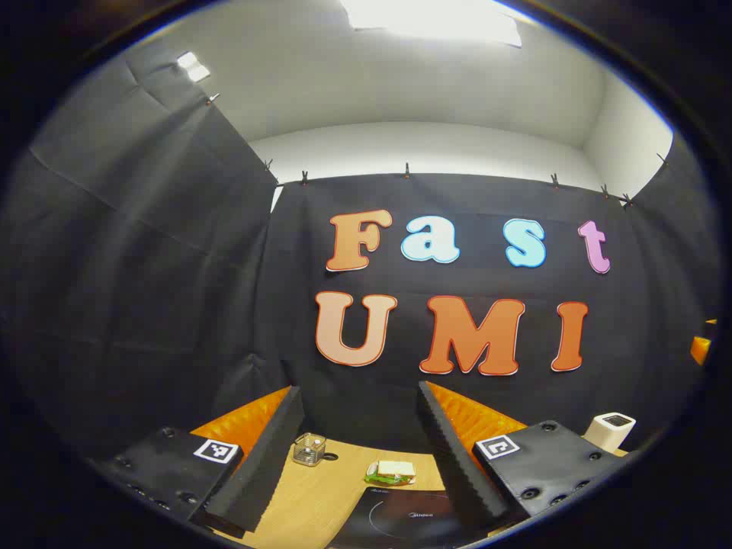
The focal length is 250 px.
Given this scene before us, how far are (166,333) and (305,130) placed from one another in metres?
2.485

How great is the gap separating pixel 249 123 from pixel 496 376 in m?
3.036

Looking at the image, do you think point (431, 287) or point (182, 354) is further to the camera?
point (431, 287)

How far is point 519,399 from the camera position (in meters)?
0.652

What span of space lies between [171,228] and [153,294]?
23.2 cm

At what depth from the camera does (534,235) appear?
2.772ft

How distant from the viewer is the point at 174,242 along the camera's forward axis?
0.566 m

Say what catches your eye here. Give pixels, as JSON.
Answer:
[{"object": "green-and-white packet", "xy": [391, 473]}, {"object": "wooden table", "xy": [305, 499]}]

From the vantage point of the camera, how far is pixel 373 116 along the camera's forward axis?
1.862 meters

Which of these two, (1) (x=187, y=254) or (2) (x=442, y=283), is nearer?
(1) (x=187, y=254)

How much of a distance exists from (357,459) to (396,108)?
2.662 metres

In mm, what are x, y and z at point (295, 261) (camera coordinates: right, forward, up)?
(-321, 1079, 70)

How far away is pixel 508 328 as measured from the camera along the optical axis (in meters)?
0.757

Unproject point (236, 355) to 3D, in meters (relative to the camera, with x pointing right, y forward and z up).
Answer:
(-0.519, 0.839, -0.376)

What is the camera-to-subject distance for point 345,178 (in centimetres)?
121.6

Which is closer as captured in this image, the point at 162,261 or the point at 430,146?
the point at 162,261

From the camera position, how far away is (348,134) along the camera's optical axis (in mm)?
1945

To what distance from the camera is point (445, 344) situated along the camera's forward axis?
2.617ft
